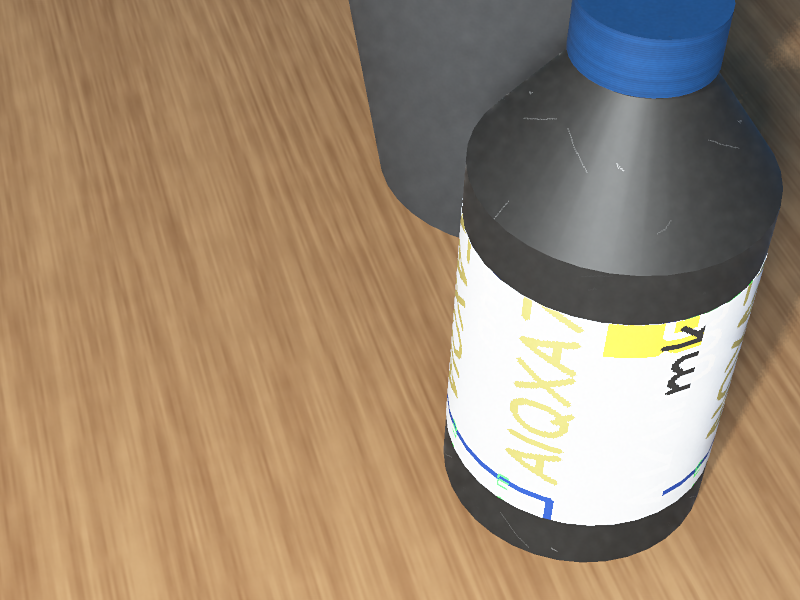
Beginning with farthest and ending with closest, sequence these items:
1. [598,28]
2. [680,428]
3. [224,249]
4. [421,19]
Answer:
1. [224,249]
2. [421,19]
3. [680,428]
4. [598,28]

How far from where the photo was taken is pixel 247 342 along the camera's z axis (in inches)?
15.28

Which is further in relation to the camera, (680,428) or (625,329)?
(680,428)

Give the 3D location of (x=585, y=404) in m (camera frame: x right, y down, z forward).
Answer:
(0.039, 0.022, 0.300)

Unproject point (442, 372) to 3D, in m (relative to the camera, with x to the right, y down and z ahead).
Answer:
(0.011, 0.019, 0.382)

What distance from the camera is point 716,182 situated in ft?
0.899

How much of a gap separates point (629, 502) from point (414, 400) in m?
0.072

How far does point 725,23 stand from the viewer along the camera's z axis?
10.26 inches

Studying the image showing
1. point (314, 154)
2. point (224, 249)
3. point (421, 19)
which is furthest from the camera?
point (314, 154)

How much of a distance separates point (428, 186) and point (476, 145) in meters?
0.114

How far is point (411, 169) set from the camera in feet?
1.345

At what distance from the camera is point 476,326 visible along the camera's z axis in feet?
1.010

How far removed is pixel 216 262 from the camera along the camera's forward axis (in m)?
0.410

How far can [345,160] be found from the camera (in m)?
0.444

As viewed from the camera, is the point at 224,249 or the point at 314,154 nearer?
the point at 224,249

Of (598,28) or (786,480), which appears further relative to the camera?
(786,480)

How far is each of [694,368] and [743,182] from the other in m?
0.042

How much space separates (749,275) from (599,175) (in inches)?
1.63

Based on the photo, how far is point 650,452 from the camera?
12.34 inches

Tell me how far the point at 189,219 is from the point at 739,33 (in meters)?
0.208

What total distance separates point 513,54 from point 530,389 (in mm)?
95

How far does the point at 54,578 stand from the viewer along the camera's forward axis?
1.093 feet

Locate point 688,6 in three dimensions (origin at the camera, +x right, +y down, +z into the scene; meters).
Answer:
(0.053, -0.054, 0.264)
